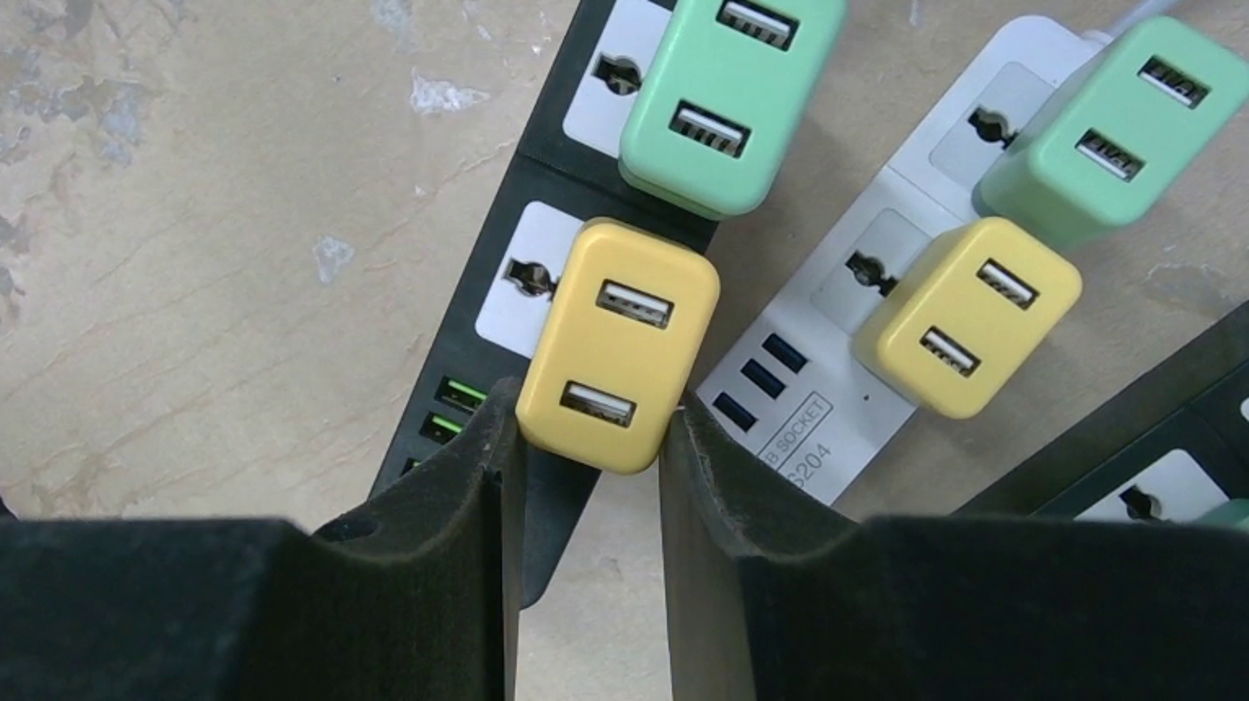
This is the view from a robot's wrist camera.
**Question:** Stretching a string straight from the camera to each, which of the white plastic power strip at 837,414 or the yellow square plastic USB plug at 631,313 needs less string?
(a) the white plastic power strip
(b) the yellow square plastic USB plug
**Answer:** b

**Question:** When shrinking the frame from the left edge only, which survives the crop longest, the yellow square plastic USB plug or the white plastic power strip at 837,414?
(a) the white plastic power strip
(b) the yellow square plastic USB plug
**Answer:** a

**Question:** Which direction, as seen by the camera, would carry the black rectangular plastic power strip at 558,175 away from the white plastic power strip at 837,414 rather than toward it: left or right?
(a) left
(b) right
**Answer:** a

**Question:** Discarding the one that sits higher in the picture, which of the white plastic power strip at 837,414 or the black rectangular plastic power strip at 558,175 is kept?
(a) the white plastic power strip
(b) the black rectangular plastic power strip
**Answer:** a

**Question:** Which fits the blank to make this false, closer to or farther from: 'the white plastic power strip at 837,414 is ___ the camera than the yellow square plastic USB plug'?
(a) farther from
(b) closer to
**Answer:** b

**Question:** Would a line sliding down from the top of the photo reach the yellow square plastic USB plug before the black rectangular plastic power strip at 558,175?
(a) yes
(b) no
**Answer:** b

